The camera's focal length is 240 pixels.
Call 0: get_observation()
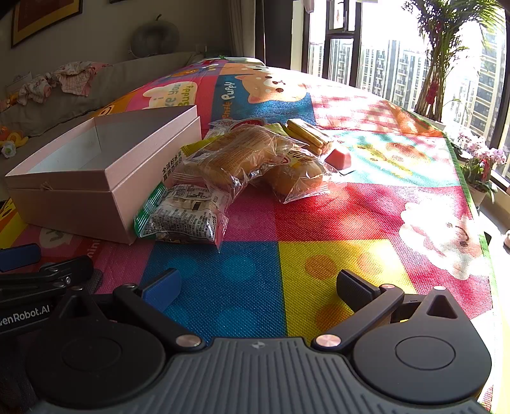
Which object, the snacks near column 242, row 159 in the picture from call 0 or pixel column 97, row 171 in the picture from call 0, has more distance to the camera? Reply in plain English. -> I think the snacks near column 242, row 159 in the picture from call 0.
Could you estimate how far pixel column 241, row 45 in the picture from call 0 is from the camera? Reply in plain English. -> That's 1043 millimetres.
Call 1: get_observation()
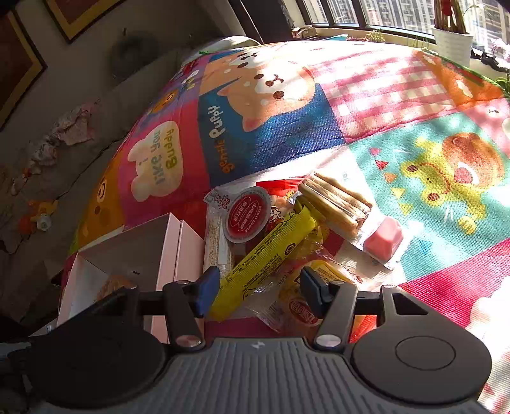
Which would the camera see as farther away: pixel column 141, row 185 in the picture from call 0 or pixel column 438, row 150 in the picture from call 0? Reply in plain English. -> Pixel column 438, row 150 in the picture from call 0 lies farther out.
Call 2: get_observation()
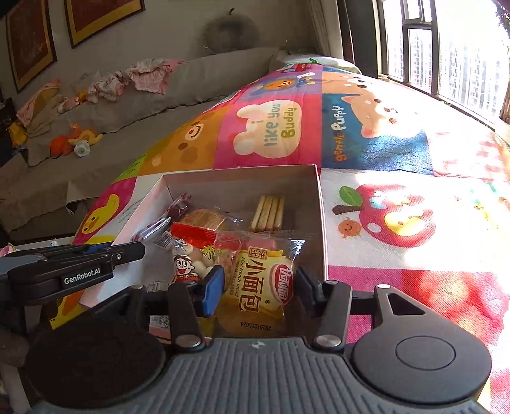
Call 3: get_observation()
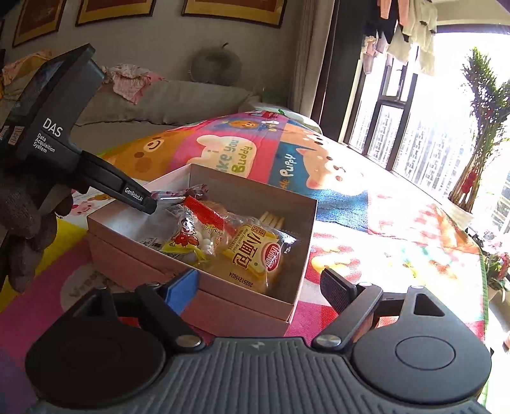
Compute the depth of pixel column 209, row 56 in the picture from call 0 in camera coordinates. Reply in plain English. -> Looks like 1176 millimetres.
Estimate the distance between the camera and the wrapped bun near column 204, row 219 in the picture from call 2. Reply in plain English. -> Looks like 255 millimetres.
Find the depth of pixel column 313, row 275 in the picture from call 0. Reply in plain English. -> Roughly 161 millimetres.
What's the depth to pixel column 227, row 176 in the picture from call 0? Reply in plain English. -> Looks like 186 millimetres.
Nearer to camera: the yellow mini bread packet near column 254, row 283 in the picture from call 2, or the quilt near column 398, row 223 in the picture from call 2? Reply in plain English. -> The yellow mini bread packet is closer to the camera.
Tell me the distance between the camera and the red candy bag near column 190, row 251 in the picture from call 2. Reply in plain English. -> It's 200 millimetres away.
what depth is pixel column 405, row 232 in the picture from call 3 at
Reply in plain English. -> That's 409 millimetres.
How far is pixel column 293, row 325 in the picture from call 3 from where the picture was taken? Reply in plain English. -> I'd say 211 millimetres.
